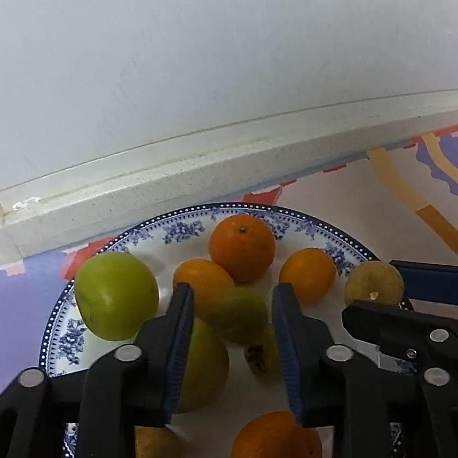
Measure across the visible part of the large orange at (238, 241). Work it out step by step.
Real size ≈ 4.0 cm
Endpoints: (218, 223), (267, 267)
Apparent size = √((267 − 218)² + (267 − 223)²) = 66 px
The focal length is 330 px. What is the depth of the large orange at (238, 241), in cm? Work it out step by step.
Depth = focal length × real size ÷ apparent size = 330 × 4.0 ÷ 66 = 20.0 cm
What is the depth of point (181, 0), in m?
0.164
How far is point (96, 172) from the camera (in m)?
0.214
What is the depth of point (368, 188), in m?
0.267
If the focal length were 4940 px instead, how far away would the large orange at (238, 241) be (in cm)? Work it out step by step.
Depth = focal length × real size ÷ apparent size = 4940 × 4.0 ÷ 66 = 299.4 cm
